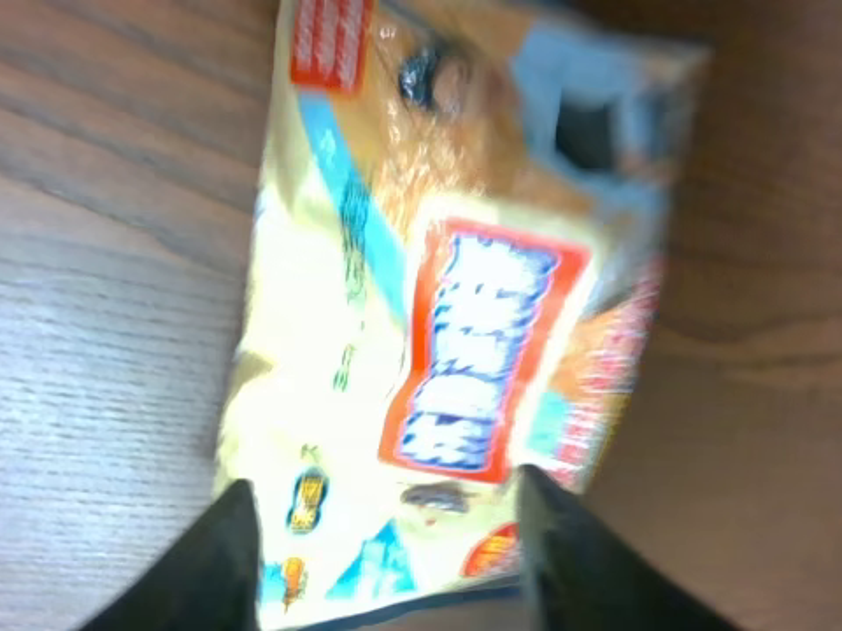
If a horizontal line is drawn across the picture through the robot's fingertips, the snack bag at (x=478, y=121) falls above it.
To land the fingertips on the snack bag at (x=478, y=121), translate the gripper 2.5 cm to the right, 5.6 cm up and 7.5 cm forward.
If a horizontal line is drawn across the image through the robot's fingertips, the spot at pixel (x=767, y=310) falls above it.
